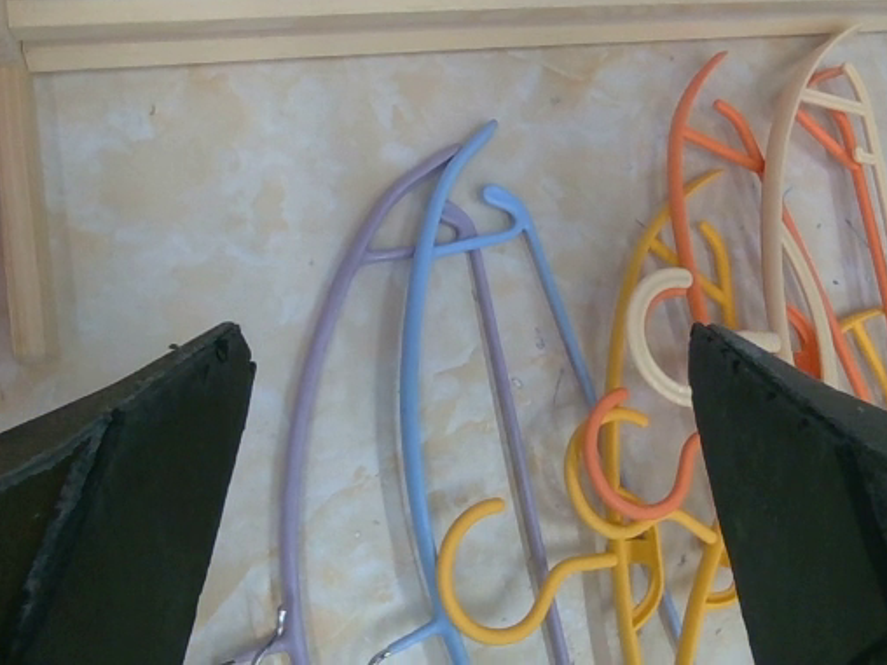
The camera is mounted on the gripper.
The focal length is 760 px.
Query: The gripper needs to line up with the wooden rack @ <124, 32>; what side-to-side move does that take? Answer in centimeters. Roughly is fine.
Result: 15 centimeters to the left.
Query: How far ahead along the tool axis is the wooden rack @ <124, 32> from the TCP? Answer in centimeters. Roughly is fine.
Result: 20 centimeters.
